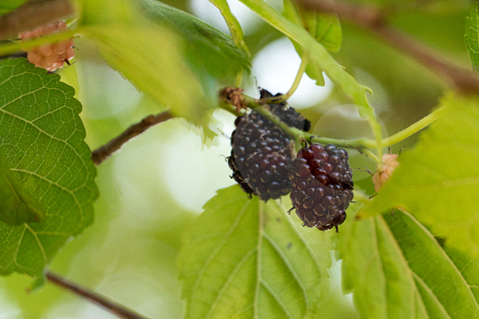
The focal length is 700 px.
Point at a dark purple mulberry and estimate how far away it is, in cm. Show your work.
Position in the image: (264, 151)
Endpoints: (256, 194), (276, 94)
Span in pixels = √((276 - 256)² + (194 - 94)²) = 102 px
True span ≈ 1.8 cm
Depth = focal length × true span / span in pixels = 700 × 1.8 / 102 = 12.4 cm
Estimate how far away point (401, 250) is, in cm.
12.6
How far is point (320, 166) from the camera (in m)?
0.118
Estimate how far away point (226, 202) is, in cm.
13.5
